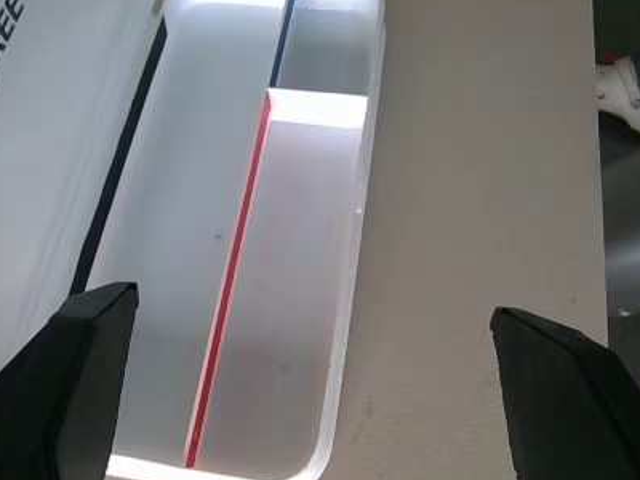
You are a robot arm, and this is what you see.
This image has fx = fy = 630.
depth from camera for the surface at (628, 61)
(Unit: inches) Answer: 42.0
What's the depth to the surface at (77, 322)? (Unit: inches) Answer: 3.9
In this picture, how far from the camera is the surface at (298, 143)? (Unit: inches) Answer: 9.2
